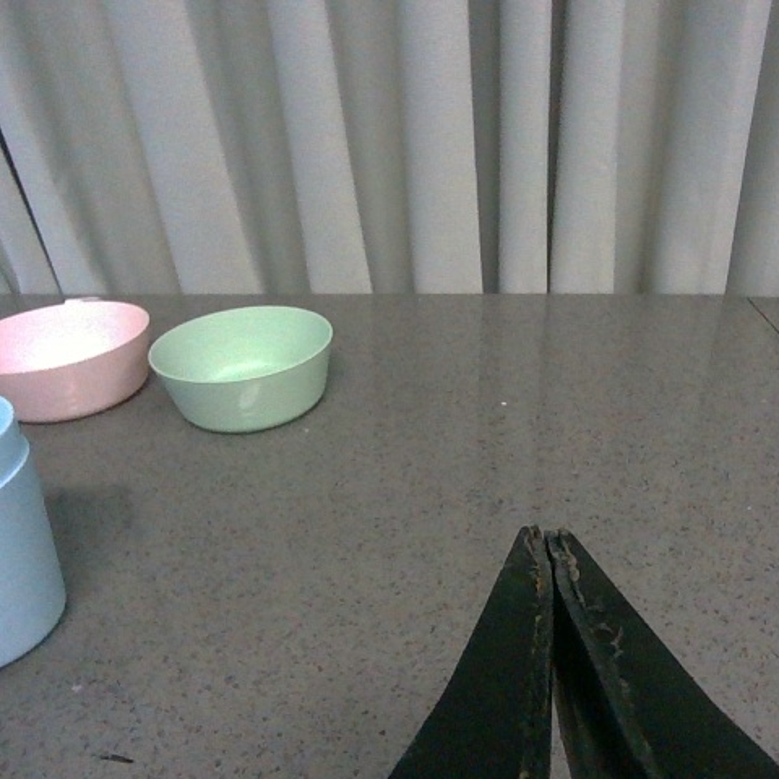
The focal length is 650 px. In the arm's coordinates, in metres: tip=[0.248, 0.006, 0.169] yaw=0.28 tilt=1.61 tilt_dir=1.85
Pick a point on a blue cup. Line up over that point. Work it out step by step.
Blue cup: at (7, 596)
Where the gripper would land: below the picture
Offset right in the picture: about -0.191 m
Offset up in the picture: about 0.105 m
Picture right, in the arm's axes = (cos(yaw), sin(yaw)) = (cos(0.28), sin(0.28)) = (0.961, 0.276)
Picture up, in the arm's axes = (-sin(yaw), cos(yaw)) = (-0.276, 0.961)
Move = offset right * picture right + offset up * picture up = -0.191 * (0.961, 0.276) + 0.105 * (-0.276, 0.961) = (-0.213, 0.048) m
Goal = tip + move = (0.248, 0.006) + (-0.213, 0.048) = (0.035, 0.054) m
Length of the move = sqrt((-0.213)^2 + 0.048^2) = 0.218 m
Already lined up (within 0.02 m)? 0.218 >= 0.02, so no
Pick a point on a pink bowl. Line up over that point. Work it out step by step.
Pink bowl: at (80, 372)
Where the gripper would land: below the picture
Offset right in the picture: about -0.262 m
Offset up in the picture: about 0.292 m
Picture right, in the arm's axes = (cos(yaw), sin(yaw)) = (cos(0.28), sin(0.28)) = (0.961, 0.276)
Picture up, in the arm's axes = (-sin(yaw), cos(yaw)) = (-0.276, 0.961)
Move = offset right * picture right + offset up * picture up = -0.262 * (0.961, 0.276) + 0.292 * (-0.276, 0.961) = (-0.332, 0.208) m
Goal = tip + move = (0.248, 0.006) + (-0.332, 0.208) = (-0.084, 0.214) m
Length of the move = sqrt((-0.332)^2 + 0.208^2) = 0.392 m
Already lined up (within 0.02 m)? 0.392 >= 0.02, so no
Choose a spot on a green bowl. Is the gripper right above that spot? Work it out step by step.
Green bowl: at (234, 361)
Where the gripper would land: below the picture
Offset right in the picture: about -0.189 m
Offset up in the picture: about 0.360 m
Picture right, in the arm's axes = (cos(yaw), sin(yaw)) = (cos(0.28), sin(0.28)) = (0.961, 0.276)
Picture up, in the arm's axes = (-sin(yaw), cos(yaw)) = (-0.276, 0.961)
Move = offset right * picture right + offset up * picture up = -0.189 * (0.961, 0.276) + 0.360 * (-0.276, 0.961) = (-0.281, 0.294) m
Goal = tip + move = (0.248, 0.006) + (-0.281, 0.294) = (-0.033, 0.300) m
Length of the move = sqrt((-0.281)^2 + 0.294^2) = 0.407 m
Lined up (within 0.02 m)? 0.407 >= 0.02, so no
